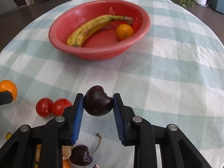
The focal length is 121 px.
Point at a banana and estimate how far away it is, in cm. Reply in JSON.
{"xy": [95, 26], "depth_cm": 25.7}
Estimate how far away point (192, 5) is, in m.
1.138
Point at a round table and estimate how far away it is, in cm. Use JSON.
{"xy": [185, 67], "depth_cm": 17.5}
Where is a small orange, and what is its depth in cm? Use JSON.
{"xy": [124, 32], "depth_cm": 21.8}
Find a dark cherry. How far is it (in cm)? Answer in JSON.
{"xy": [98, 101], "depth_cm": 10.8}
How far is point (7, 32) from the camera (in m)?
1.760
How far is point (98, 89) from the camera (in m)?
0.115
